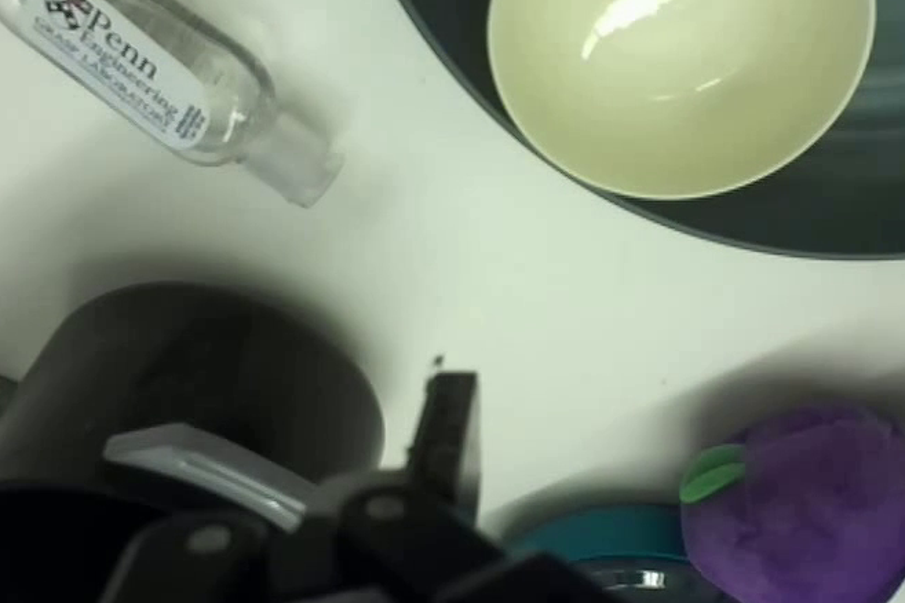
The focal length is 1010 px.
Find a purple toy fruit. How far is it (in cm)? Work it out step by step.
Location: (816, 515)
Edges: (738, 602), (876, 415)
Size in pixels = √((876 − 738)² + (602 − 415)²) = 232 px
Actual size ≈ 7.9 cm
Depth = focal length × actual size / size in pixels = 1010 × 7.9 / 232 = 34.4 cm
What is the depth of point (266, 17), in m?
0.264
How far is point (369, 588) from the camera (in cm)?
10.7
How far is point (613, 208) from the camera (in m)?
0.303
